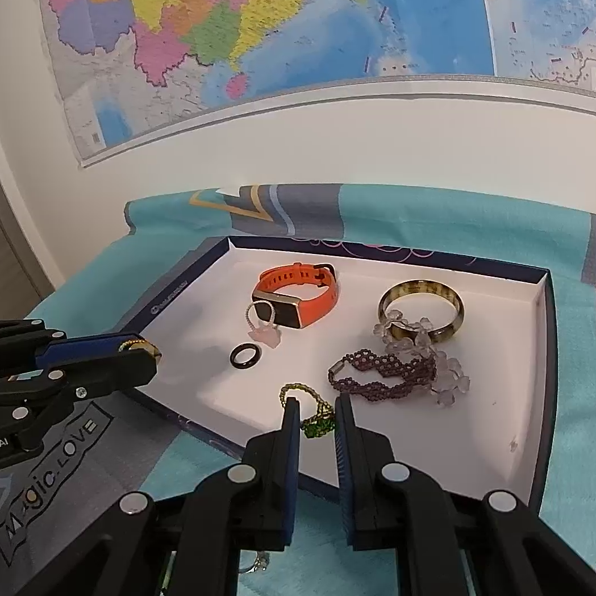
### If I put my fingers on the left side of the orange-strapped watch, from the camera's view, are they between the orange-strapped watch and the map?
yes

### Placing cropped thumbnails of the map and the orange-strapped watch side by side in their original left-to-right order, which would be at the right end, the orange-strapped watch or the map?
the orange-strapped watch

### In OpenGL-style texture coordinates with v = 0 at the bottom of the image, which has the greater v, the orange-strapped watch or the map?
the map

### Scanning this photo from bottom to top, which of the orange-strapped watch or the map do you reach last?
the map

